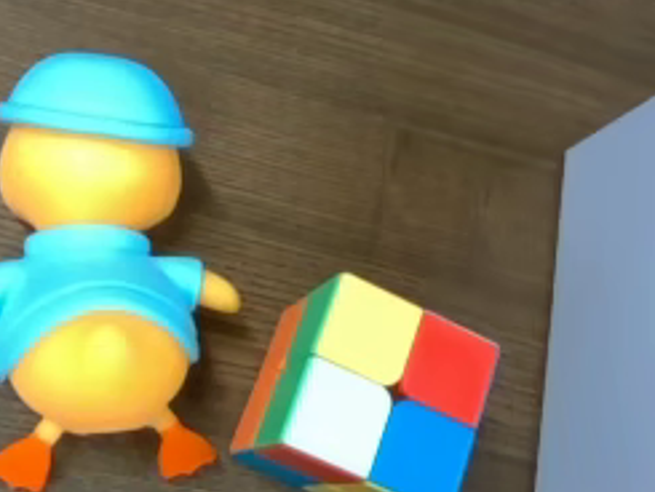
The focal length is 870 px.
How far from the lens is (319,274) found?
285 mm

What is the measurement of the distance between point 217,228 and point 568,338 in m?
0.12

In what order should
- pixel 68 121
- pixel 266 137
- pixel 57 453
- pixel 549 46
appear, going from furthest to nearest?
pixel 549 46, pixel 266 137, pixel 57 453, pixel 68 121

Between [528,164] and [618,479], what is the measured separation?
12.2 centimetres

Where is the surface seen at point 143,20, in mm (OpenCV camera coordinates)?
(-62, -75, 289)

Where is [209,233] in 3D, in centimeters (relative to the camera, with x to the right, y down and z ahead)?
(-3.8, -0.4, 27.5)

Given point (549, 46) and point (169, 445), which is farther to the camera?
point (549, 46)

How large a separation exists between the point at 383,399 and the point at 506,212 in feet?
0.39

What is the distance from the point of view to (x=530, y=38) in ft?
1.14

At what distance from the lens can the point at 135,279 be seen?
217 millimetres

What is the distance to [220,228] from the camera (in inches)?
10.90

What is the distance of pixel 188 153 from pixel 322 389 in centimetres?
10.0

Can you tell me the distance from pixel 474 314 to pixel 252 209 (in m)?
0.08

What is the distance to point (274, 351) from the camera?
0.861 feet

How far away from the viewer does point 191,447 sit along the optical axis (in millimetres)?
237

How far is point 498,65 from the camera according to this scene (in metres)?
0.34

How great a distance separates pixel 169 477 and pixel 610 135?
184mm

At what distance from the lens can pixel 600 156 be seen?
31.1cm

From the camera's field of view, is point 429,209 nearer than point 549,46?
Yes

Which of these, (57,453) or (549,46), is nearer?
(57,453)

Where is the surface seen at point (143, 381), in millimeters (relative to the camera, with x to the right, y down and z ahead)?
(-46, 34, 211)

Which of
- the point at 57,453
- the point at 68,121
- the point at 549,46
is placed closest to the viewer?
the point at 68,121

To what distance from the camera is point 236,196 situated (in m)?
0.28
